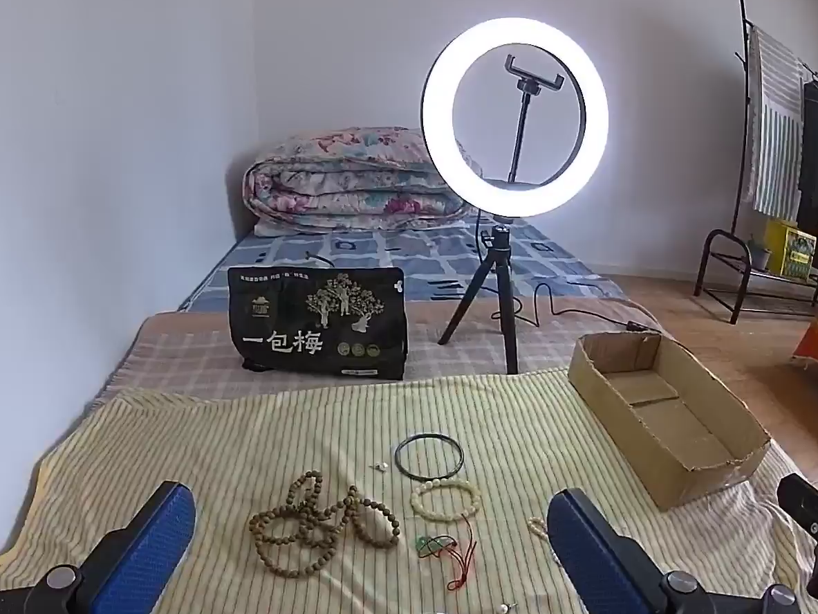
farther object (the cardboard box at (685, 434) | the tripod at (497, 259))	The tripod
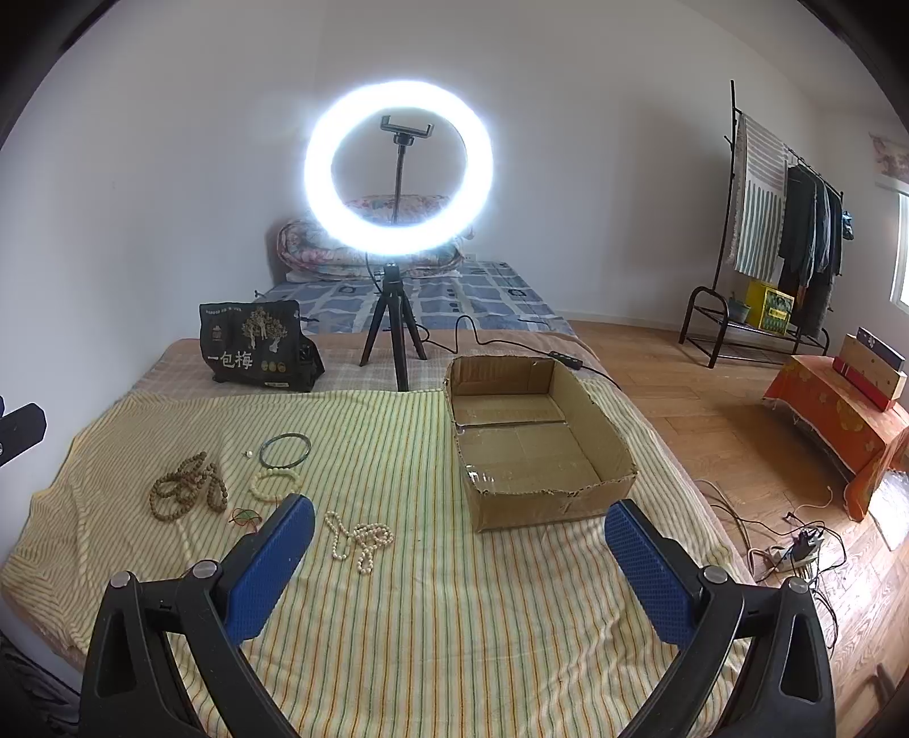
farther object (the tripod at (392, 298) | the cardboard box at (541, 455))	The tripod
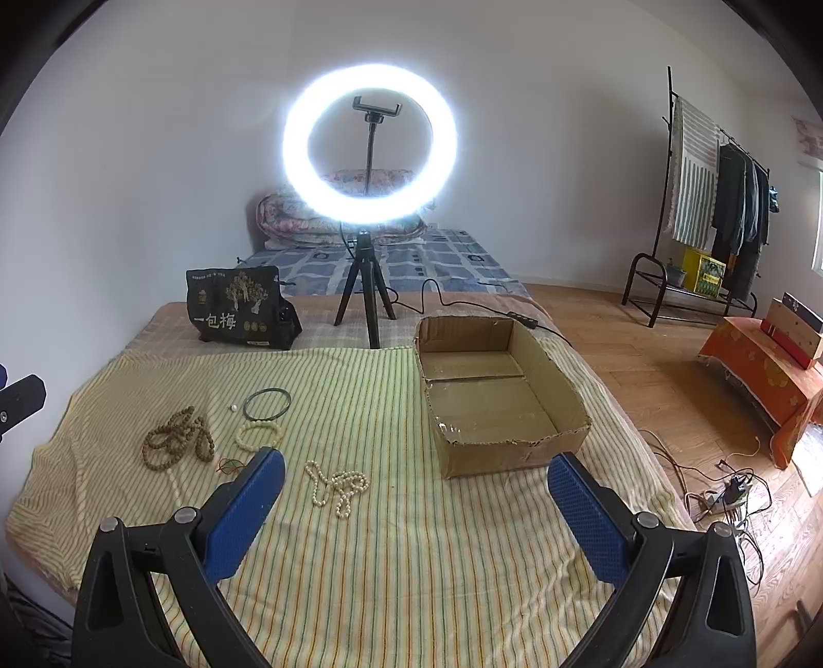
farther object (the cardboard box at (504, 409) | the tripod at (364, 263))	The tripod
